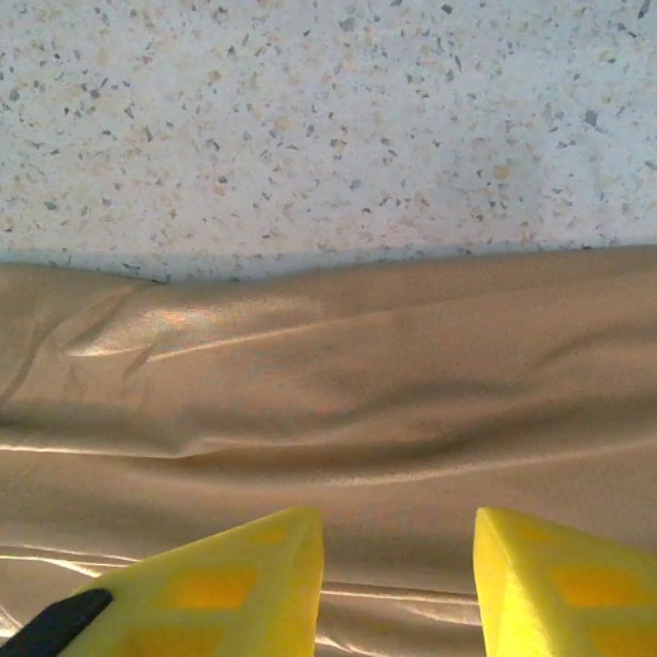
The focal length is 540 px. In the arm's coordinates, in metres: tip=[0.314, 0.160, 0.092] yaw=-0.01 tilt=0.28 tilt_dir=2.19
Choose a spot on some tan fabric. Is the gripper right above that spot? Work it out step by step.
Tan fabric: at (628, 396)
Where the gripper would land: (438, 384)
Error right in the image ~ 0.058 m
Error up in the image ~ 0.000 m
Image right, in the arm's axes = (cos(yaw), sin(yaw)) = (cos(-0.01), sin(-0.01)) = (1.000, -0.010)
Image up, in the arm's axes = (-sin(yaw), cos(yaw)) = (0.010, 1.000)
Move = error right * image right + error up * image up = 0.058 * (1.000, -0.010) + 0.000 * (0.010, 1.000) = (0.058, -0.001) m
Target = tip + move = (0.314, 0.160) + (0.058, -0.001) = (0.372, 0.159) m
Distance to move = sqrt(0.058**2 + (-0.001)**2) = 0.058 m
Lined up (within 0.02 m)? 0.058 >= 0.02, so no
